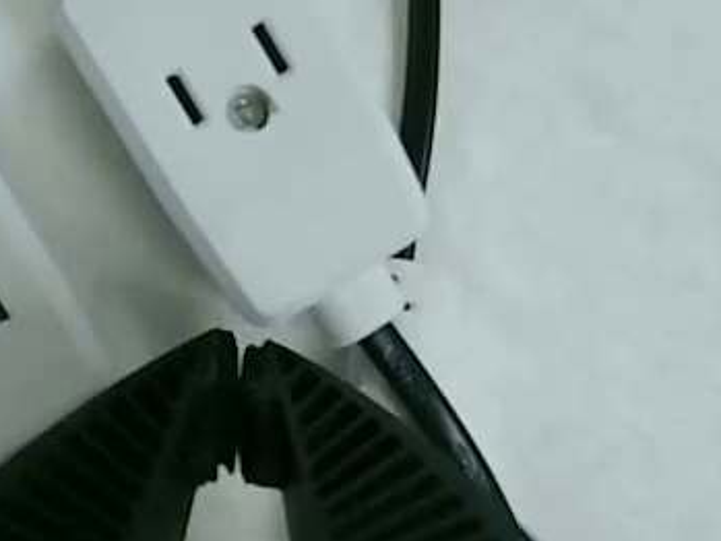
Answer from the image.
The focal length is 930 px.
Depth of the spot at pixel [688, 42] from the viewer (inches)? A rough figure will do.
6 inches
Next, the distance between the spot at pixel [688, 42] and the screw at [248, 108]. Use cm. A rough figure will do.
7 centimeters
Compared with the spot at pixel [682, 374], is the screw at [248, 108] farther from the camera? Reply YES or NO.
NO
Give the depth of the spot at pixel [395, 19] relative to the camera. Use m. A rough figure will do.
0.14 meters
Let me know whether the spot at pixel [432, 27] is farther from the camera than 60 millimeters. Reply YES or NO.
YES
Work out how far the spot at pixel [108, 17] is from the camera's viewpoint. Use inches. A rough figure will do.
5 inches
